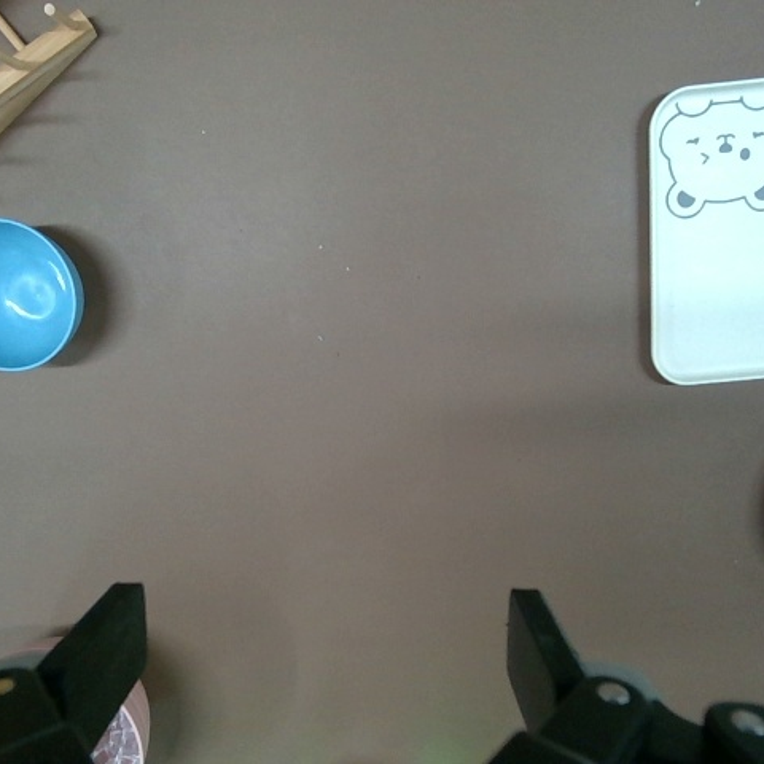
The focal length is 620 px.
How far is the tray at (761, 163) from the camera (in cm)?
56.2
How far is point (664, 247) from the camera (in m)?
0.573
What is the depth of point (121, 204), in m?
0.584
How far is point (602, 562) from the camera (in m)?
0.633
